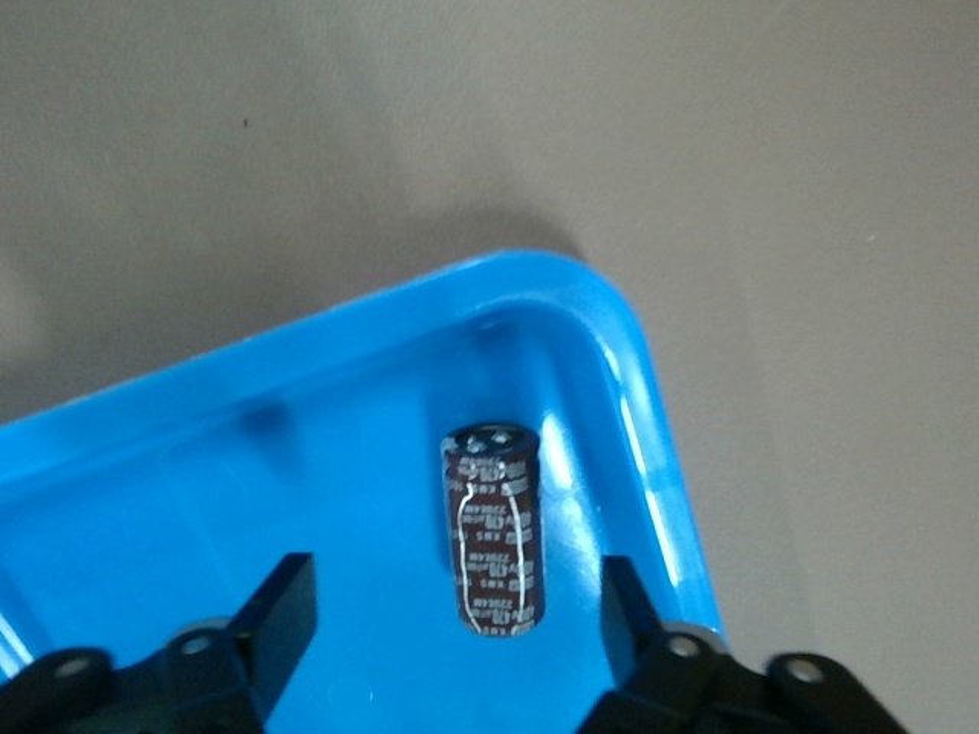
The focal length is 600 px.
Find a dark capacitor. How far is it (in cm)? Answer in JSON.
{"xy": [493, 528], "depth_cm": 17.4}
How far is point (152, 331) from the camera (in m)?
0.177
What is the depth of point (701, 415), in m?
0.200
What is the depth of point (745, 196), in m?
0.181
